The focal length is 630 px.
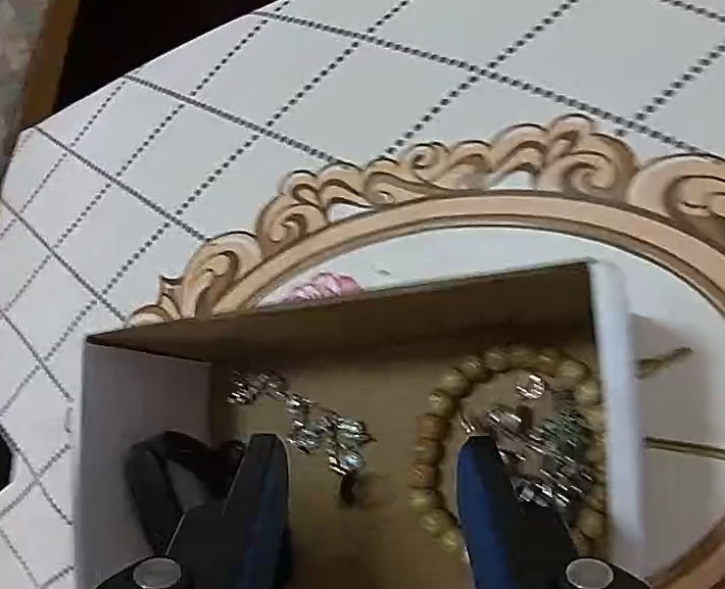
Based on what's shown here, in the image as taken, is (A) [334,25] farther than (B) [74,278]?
No

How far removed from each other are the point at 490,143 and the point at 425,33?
0.206 feet

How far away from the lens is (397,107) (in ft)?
0.81

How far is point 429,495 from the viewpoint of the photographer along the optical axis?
202mm

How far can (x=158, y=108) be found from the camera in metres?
0.32

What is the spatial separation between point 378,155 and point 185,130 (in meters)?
0.12

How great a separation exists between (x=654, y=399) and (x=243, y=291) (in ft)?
0.56

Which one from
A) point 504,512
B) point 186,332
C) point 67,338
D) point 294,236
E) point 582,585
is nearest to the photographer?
point 582,585

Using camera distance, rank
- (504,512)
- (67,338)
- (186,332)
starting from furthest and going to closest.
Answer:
(67,338)
(186,332)
(504,512)

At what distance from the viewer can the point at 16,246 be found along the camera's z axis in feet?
1.21

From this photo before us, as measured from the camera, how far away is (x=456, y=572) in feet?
0.65

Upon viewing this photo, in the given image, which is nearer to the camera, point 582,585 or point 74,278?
point 582,585

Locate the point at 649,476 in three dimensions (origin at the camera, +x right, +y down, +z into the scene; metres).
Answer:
(0.089, 0.057, 0.176)

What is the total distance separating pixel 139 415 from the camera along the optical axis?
0.731 feet

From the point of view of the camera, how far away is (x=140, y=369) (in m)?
0.23

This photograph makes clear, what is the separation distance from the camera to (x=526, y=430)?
19.5cm

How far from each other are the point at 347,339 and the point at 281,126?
0.12 metres

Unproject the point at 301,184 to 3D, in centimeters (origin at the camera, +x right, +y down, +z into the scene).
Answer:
(-2.6, -4.7, 26.3)

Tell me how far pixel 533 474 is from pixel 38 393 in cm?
27.8

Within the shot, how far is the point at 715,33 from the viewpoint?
18.9 centimetres

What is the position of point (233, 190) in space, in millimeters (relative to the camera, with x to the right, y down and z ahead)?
(-59, -48, 282)

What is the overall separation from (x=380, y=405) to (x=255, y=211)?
105 millimetres

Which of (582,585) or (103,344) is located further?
(103,344)
